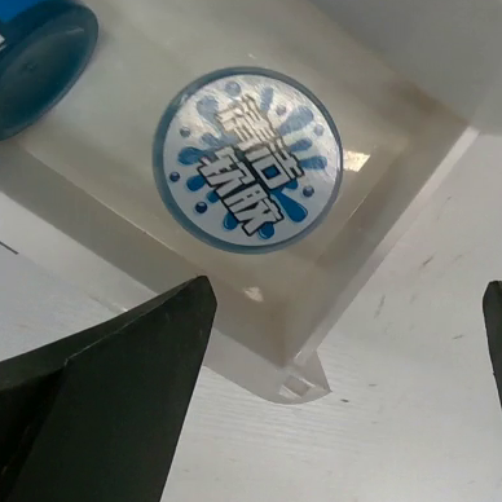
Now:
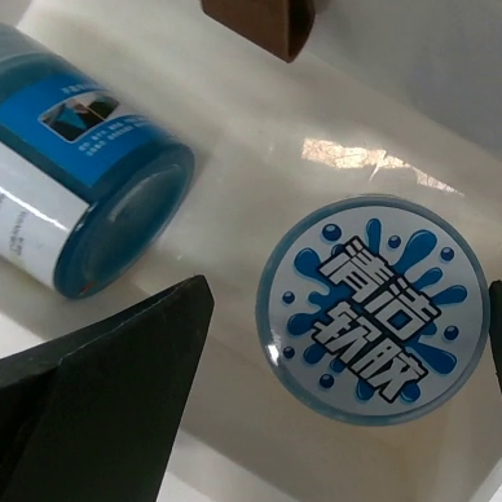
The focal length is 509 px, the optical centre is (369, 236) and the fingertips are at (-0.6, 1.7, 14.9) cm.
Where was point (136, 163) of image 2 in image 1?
[46, 14]
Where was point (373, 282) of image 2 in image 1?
[256, 137]
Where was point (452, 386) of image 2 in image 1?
[300, 233]
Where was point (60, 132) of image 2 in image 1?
out of view
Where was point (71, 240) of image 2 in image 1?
out of view
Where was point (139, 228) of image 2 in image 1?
[43, 83]
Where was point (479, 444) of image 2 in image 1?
[323, 291]
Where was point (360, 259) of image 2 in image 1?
[251, 116]
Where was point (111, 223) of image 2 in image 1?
[17, 70]
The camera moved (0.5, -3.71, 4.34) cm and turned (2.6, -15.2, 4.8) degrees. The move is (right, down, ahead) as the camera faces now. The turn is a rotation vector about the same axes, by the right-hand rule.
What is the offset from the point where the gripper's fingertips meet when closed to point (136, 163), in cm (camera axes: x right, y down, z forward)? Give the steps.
In image 1: (46, 14)
Lens distortion: small
Corrected for the turn = (46, 14) rotated by (-2.6, 15.2, -4.8) degrees = (201, 84)
Parallax in y = 84 − 163 = -79 px
Pixels from centre = 84 − 236 = -152 px
Depth = (focal length × move down − pixels from centre × move ahead) ÷ parallax = (509 × (-3.71) − (-152) × 4.34) ÷ (-79) = (-1888.39 − (-659.68)) ÷ (-79) = -1228.71 ÷ (-79) = 15.6 cm
Right of the camera = (x − centre x) × depth ÷ focal length = (136 − 369) × 15.6 ÷ 509 = -7.1 cm
Down from the camera = (y − centre y) × depth ÷ focal length = (163 − 236) × 15.6 ÷ 509 = -2.2 cm
Offset = (right, down, depth) − fingertips = (-7.1, -2.2, 15.6) − (-0.6, 1.7, 14.9) = (-6.5, -3.9, 0.7) cm
If I closed now, would that point be between the fingertips? no
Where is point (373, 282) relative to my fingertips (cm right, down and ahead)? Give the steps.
In image 1: (256, 137)
Lens distortion: small
Corrected for the turn = (256, 137) rotated by (-2.6, 15.2, -4.8) degrees = (386, 167)
Parallax in y = 167 − 282 = -115 px
Pixels from centre = 167 − 236 = -69 px
Depth = (focal length × move down − pixels from centre × move ahead) ÷ parallax = (509 × (-3.71) − (-69) × 4.34) ÷ (-115) = (-1888.39 − (-299.46)) ÷ (-115) = -1588.93 ÷ (-115) = 13.8 cm
Right of the camera = (x − centre x) × depth ÷ focal length = (373 − 369) × 13.8 ÷ 509 = 0.1 cm
Down from the camera = (y − centre y) × depth ÷ focal length = (282 − 236) × 13.8 ÷ 509 = 1.2 cm
Offset = (right, down, depth) − fingertips = (0.1, 1.2, 13.8) − (-0.6, 1.7, 14.9) = (0.7, -0.5, -1.1) cm
If I closed now, would that point be between the fingertips? maybe
